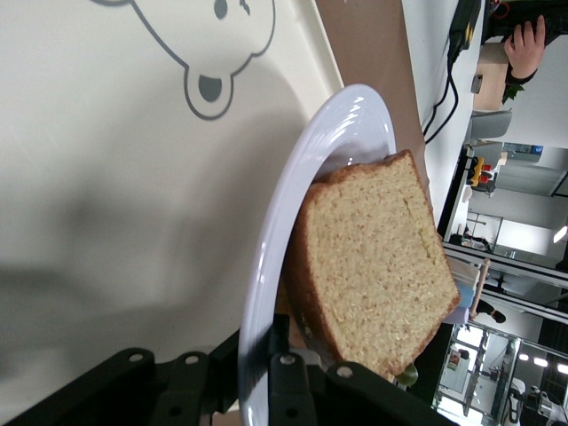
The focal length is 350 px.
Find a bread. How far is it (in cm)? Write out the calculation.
Pixel: (371, 288)
Edges: (334, 172), (399, 373)
Apparent size = √((399 − 334)² + (373 − 172)²) = 211 px
Real size ≈ 11.8 cm
Distance from the camera = focal length × real size / apparent size = 350 × 11.8 / 211 = 19.6 cm
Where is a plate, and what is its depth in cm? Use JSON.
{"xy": [350, 130], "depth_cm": 18.9}
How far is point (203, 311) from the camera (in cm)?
21.6
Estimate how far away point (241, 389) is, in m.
0.12
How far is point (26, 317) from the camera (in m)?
0.13
